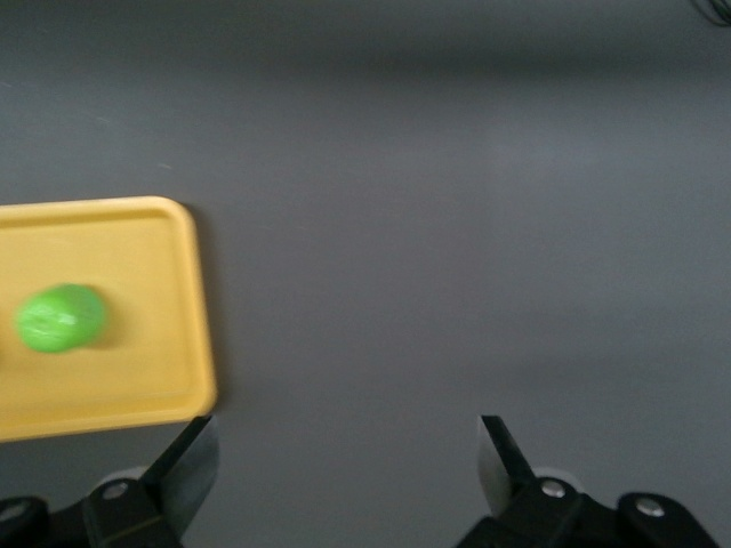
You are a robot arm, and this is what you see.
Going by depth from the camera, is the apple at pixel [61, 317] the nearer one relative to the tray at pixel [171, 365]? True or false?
true

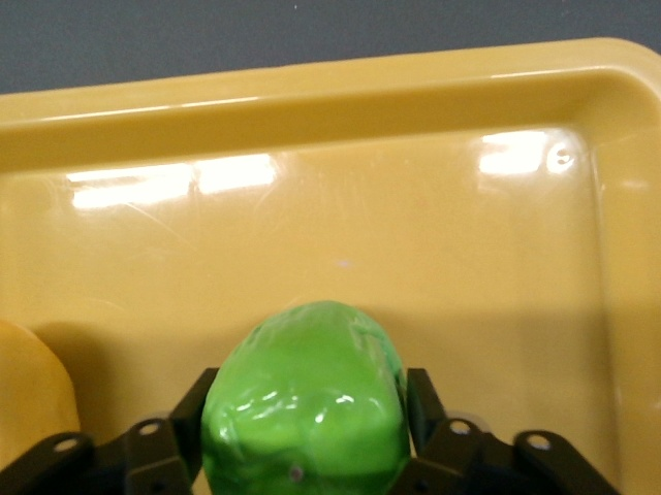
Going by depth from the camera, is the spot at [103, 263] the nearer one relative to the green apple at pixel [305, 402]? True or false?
false

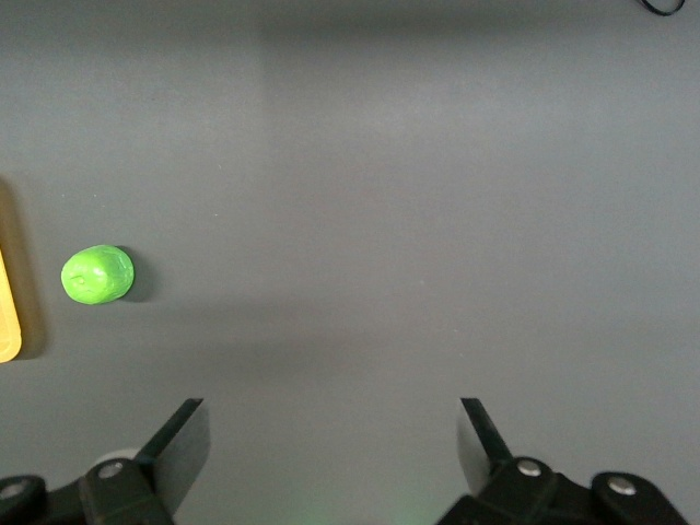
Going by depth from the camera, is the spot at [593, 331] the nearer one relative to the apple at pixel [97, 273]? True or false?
false

